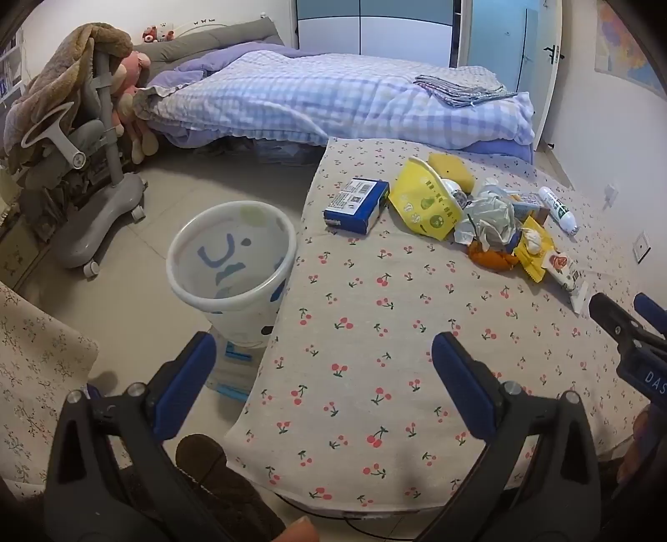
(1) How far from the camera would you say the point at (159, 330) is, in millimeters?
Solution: 562 millimeters
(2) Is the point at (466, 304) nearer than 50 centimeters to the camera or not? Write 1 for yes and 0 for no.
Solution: 1
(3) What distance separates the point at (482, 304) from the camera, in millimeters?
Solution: 237 millimeters
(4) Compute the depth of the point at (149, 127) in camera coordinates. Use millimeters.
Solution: 1045 millimeters
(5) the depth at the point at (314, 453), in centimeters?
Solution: 16.0 centimeters
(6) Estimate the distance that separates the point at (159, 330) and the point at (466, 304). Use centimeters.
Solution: 68.1 centimeters
